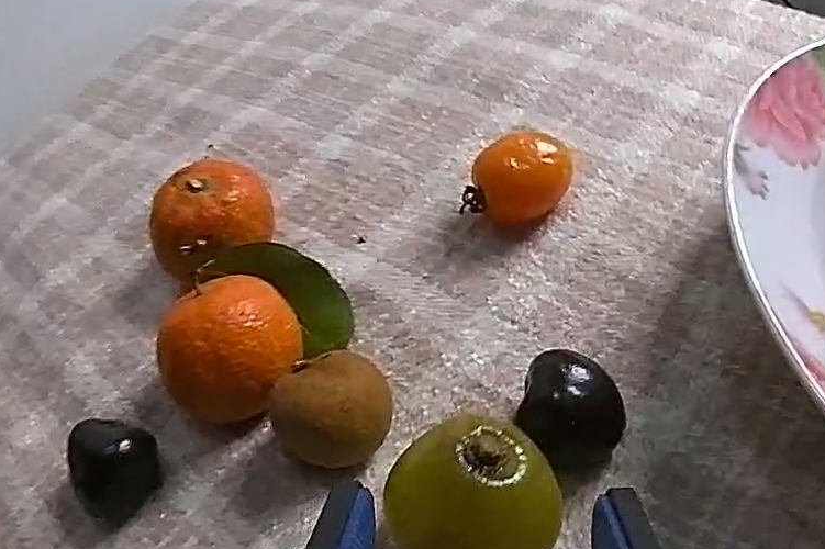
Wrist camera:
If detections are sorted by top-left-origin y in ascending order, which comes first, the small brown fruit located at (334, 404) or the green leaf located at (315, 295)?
the green leaf
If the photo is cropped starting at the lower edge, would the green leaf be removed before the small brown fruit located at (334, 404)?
no
